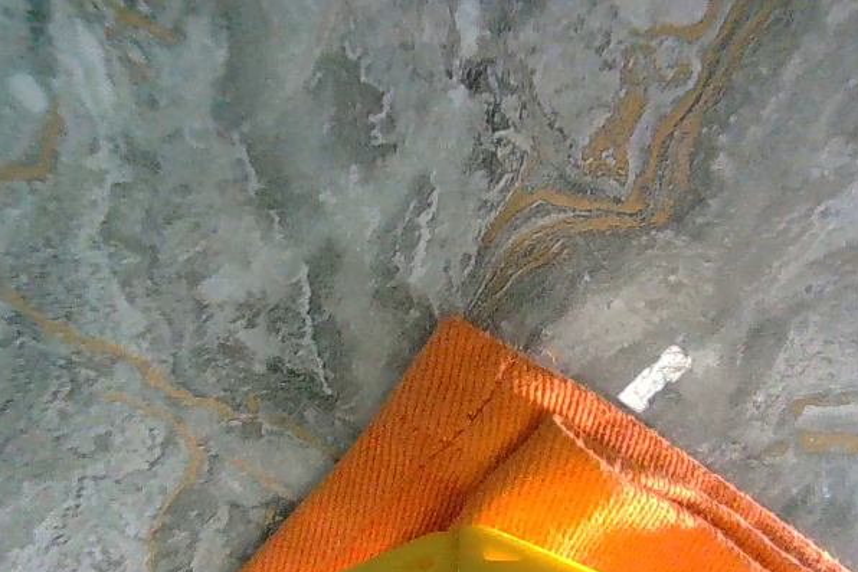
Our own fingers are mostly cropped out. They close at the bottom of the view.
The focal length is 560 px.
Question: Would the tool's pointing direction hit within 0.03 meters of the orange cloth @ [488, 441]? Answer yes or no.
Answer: Yes.

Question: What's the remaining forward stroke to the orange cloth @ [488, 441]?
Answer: 0.7 centimeters.

